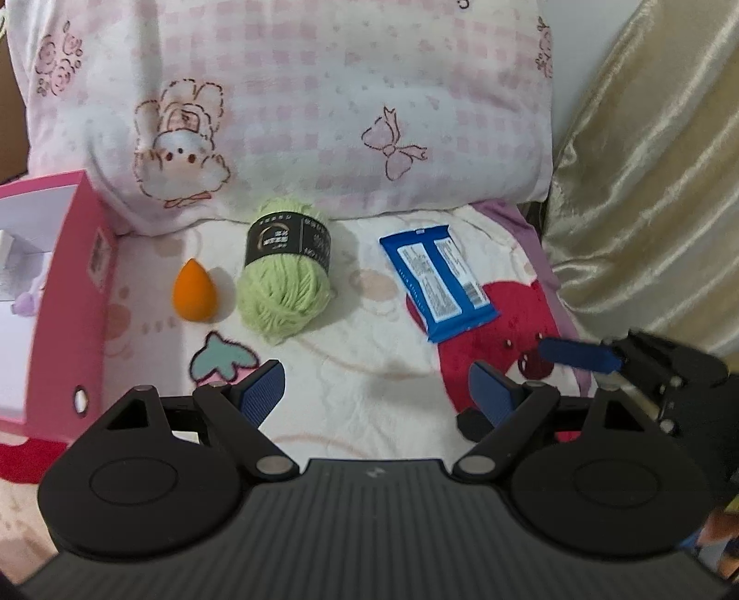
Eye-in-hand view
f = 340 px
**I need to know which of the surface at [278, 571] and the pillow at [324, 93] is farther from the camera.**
The pillow at [324, 93]

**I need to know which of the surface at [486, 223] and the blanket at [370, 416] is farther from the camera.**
The surface at [486, 223]

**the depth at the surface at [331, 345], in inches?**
About 11.1 in

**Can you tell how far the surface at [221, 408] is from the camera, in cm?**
About 7.6 cm

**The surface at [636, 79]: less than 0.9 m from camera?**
Yes

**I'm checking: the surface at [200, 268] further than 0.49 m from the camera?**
No

